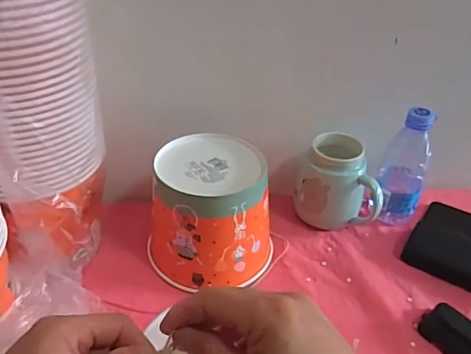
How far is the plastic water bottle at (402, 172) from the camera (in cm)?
62.7
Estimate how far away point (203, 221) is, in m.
0.512
